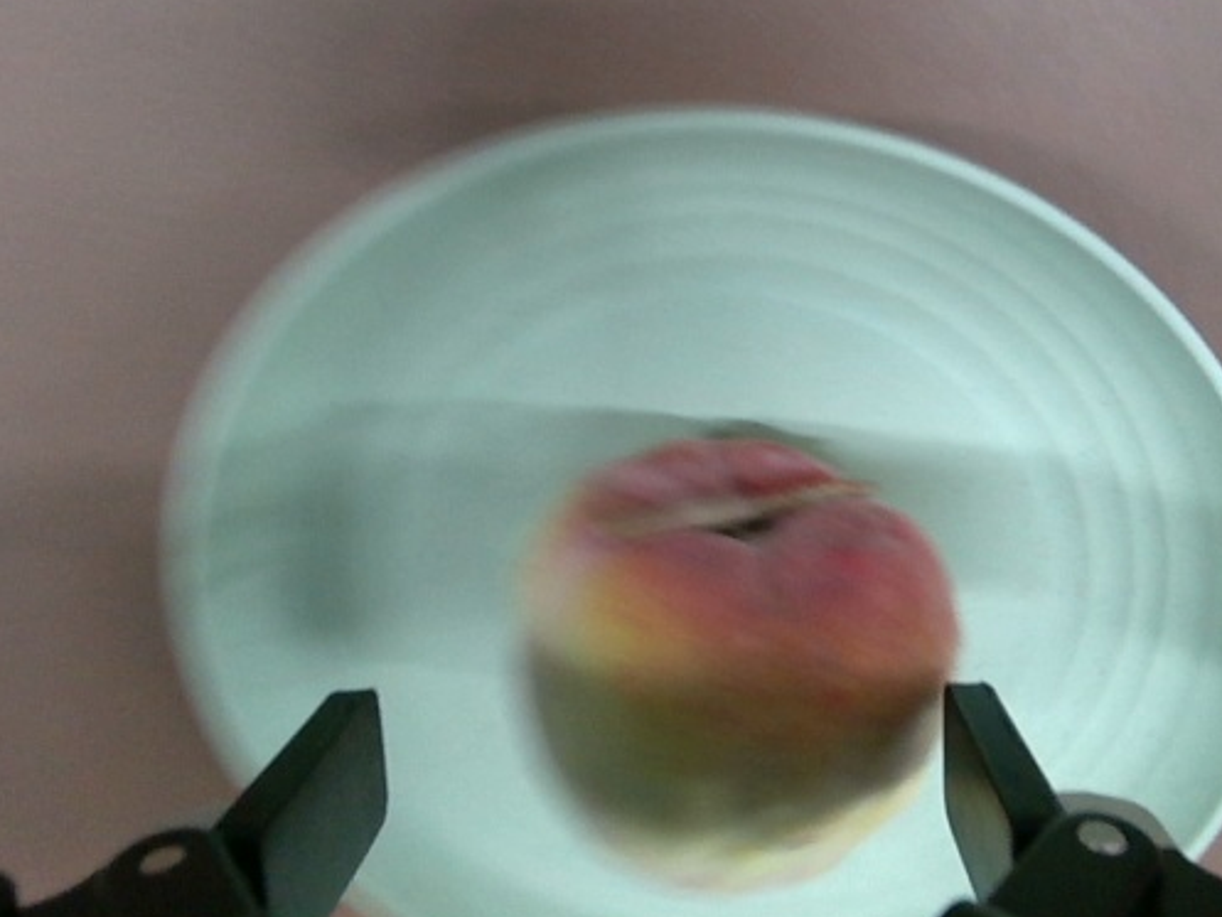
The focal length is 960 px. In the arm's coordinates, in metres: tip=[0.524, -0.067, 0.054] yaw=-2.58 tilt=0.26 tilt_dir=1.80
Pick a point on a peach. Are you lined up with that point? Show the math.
Peach: pixel (741, 625)
Spot straight below the gripper: (666, 711)
Error right in the picture: about 0.013 m
Error up in the picture: about 0.020 m
Picture right, in the arm's axes = (cos(yaw), sin(yaw)) = (cos(-2.58), sin(-2.58)) = (-0.846, -0.533)
Picture up, in the arm's axes = (-sin(yaw), cos(yaw)) = (0.533, -0.846)
Move = error right * picture right + error up * picture up = 0.013 * (-0.846, -0.533) + 0.020 * (0.533, -0.846) = (0.000, -0.024) m
New position = tip + move = (0.524, -0.067) + (0.000, -0.024) = (0.524, -0.091) m
Distance to move = sqrt(0.000^2 + (-0.024)^2) = 0.024 m
Lined up (within 0.02 m)? 0.024 >= 0.02, so no
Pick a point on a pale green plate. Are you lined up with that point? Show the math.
Pale green plate: pixel (583, 281)
Spot straight below the gripper: (666, 711)
Error right in the picture: about -0.021 m
Error up in the picture: about 0.062 m
Picture right, in the arm's axes = (cos(yaw), sin(yaw)) = (cos(-2.58), sin(-2.58)) = (-0.846, -0.533)
Picture up, in the arm's axes = (-sin(yaw), cos(yaw)) = (0.533, -0.846)
Move = error right * picture right + error up * picture up = -0.021 * (-0.846, -0.533) + 0.062 * (0.533, -0.846) = (0.051, -0.041) m
New position = tip + move = (0.524, -0.067) + (0.051, -0.041) = (0.575, -0.108) m
Distance to move = sqrt(0.051^2 + (-0.041)^2) = 0.065 m
Lined up (within 0.02 m)? 0.065 >= 0.02, so no
